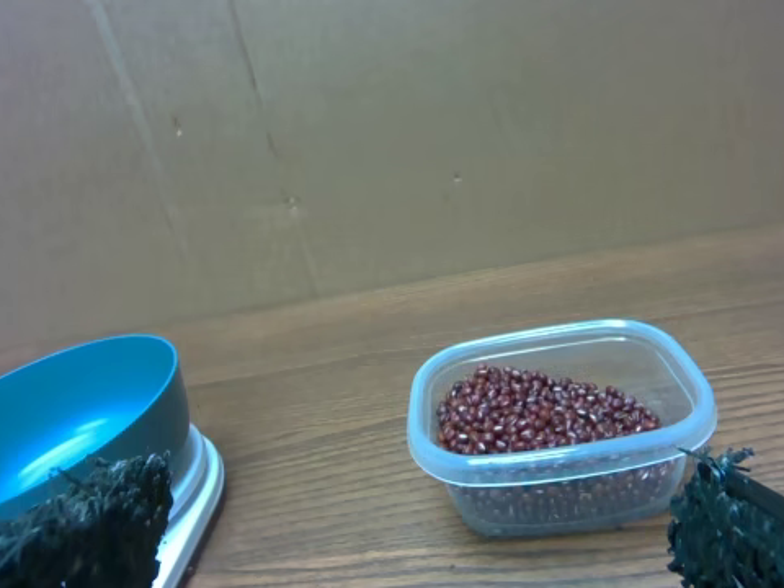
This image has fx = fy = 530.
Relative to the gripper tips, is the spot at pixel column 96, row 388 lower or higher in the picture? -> Higher.
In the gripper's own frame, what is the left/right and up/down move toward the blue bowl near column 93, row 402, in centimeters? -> Left 25.4 centimeters, down 16.7 centimeters.
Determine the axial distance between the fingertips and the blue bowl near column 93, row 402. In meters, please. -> Around 0.249 meters.
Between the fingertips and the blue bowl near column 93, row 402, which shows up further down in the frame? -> The fingertips.
